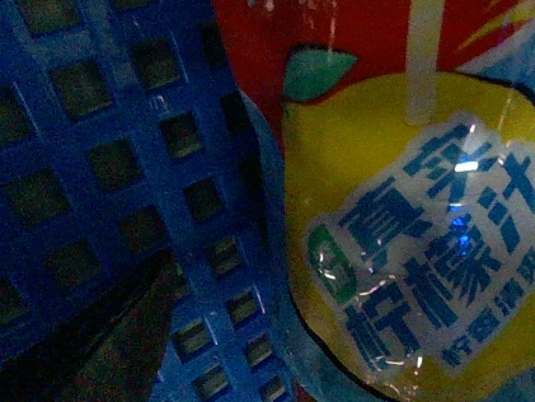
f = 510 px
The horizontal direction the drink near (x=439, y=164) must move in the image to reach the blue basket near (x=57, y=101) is left.
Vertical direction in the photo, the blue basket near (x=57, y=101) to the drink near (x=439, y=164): down.
